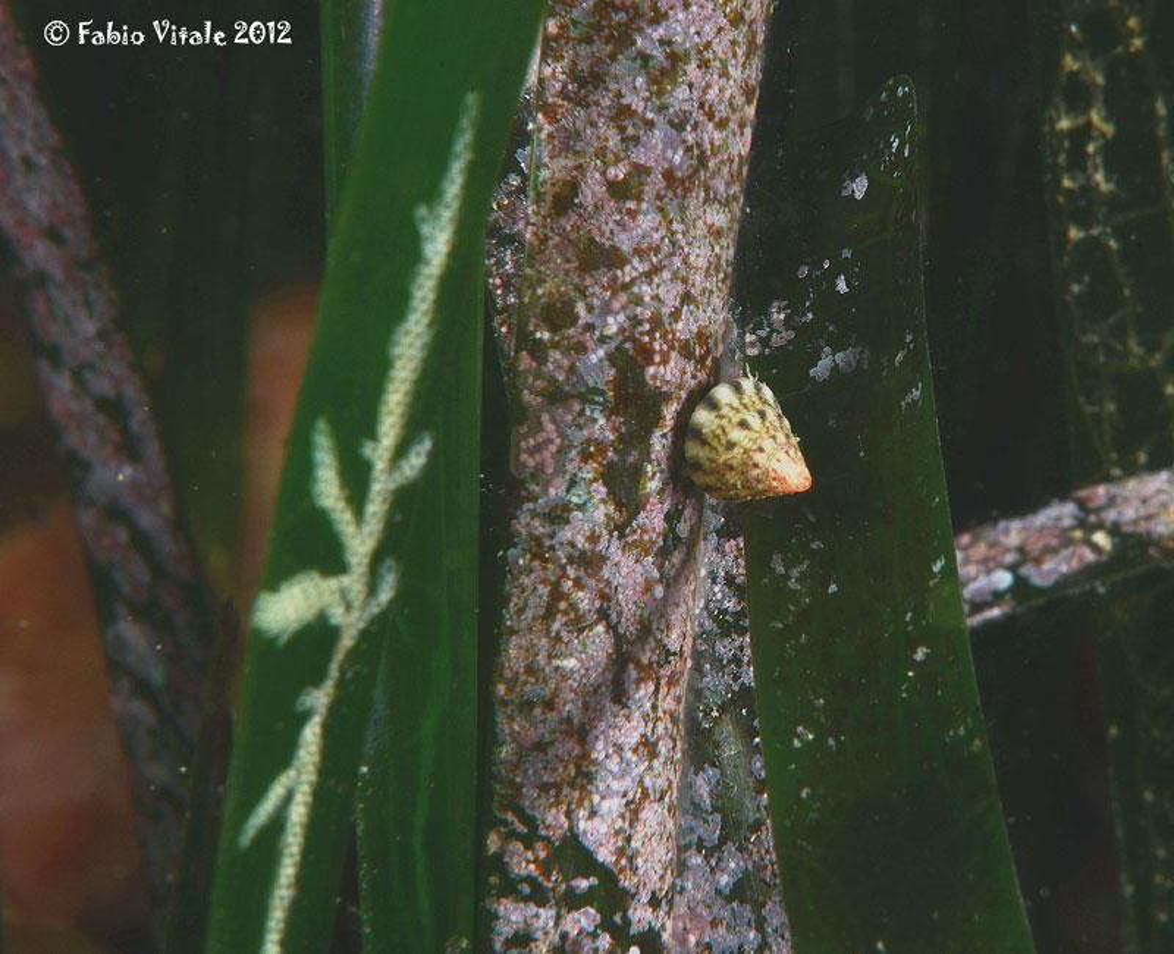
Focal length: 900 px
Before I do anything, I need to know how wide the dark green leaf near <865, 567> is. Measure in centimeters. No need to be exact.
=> 1 centimetre
